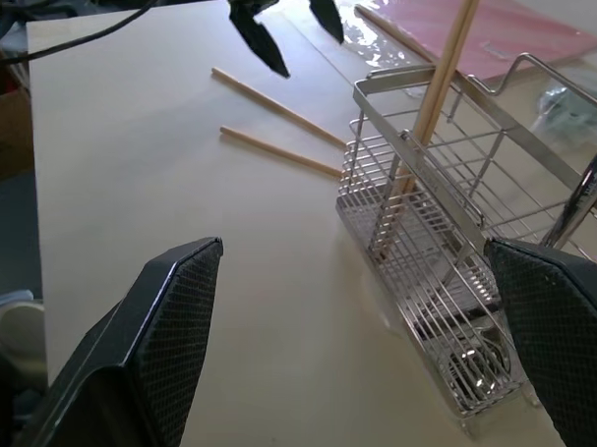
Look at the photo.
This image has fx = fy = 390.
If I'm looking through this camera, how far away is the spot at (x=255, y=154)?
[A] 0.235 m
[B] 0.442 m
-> B
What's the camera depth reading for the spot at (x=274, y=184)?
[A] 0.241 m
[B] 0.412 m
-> B
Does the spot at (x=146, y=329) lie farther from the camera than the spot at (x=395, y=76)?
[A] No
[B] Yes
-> A
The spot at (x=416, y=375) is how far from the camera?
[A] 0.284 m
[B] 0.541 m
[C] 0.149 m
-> A
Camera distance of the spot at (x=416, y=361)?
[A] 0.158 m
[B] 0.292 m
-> B
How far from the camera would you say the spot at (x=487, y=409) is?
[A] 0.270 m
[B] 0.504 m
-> A
